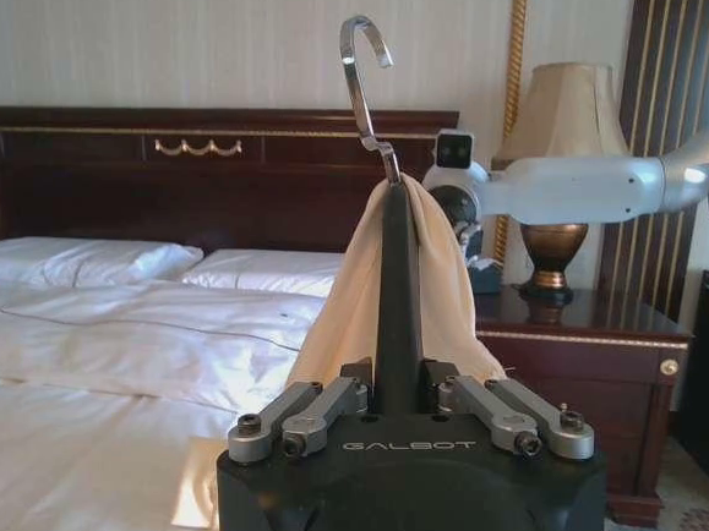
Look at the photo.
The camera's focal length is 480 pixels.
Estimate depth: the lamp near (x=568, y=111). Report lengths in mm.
1371 mm

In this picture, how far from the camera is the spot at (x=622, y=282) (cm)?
171.8 cm

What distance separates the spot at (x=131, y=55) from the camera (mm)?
1880 mm

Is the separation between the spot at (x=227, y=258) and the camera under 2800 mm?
yes

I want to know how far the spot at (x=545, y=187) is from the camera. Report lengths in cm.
59.3 cm

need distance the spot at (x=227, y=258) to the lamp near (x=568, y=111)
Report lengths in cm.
118.0 cm

